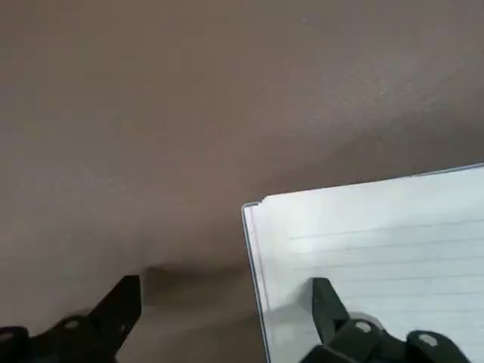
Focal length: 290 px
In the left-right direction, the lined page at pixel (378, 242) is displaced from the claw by 0.073m to the right.
